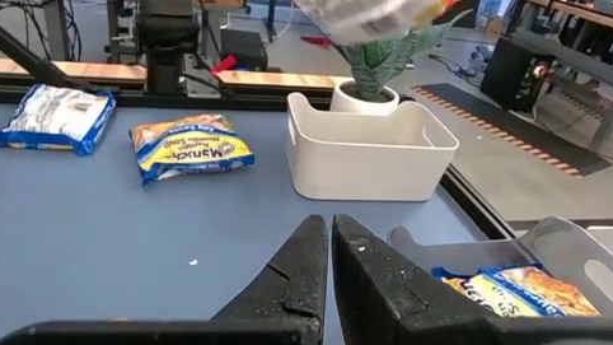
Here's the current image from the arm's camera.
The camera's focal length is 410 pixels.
**Camera-wise, the spot at pixel 115,264 or the spot at pixel 609,199, which is closer?**
The spot at pixel 115,264 is nearer.

**what is distance of the spot at pixel 151,223 to the camera
In millimeters, please. A rough figure will do.**
411 millimeters.

**Checking: how far is the spot at pixel 122,135 from my camera right now? In millimeters, please. A rough figure will do.**
Roughly 546 millimeters from the viewpoint.

**Guess how far the spot at pixel 419,45 is from the lens. In millimeters, please. A rough figure will do.**
554 millimeters.

**What's the depth to the spot at pixel 607,206? In millimeters, please. A rough figure will do.**
Depth: 2232 millimeters.

**What is the depth value of the spot at pixel 366,148? In millimeters, please. A rough figure will do.**
Close to 450 millimeters.

**Give me the direct distance from the spot at pixel 609,199 to the spot at pixel 419,45. In millimeters, please. A rough figure will do.**
Estimated: 2337 millimeters.

